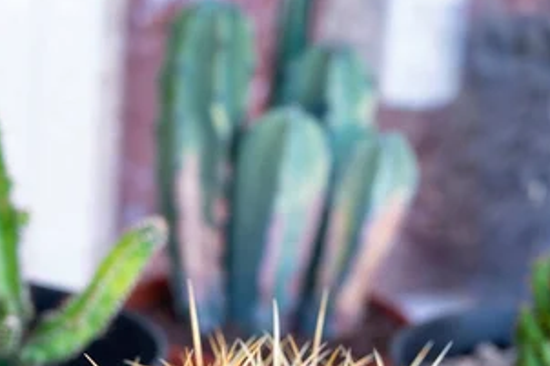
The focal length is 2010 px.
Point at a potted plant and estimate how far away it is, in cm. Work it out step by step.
Pixel: (274, 183)
Endpoints: (219, 0), (332, 335)
Apparent size = √((332 - 219)² + (335 - 0)²) = 354 px
Actual size ≈ 14.4 cm
Distance from the camera = focal length · actual size / apparent size = 2010 · 14.4 / 354 = 81.8 cm
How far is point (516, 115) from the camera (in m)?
1.122
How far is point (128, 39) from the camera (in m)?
1.021
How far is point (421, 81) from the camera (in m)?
1.120
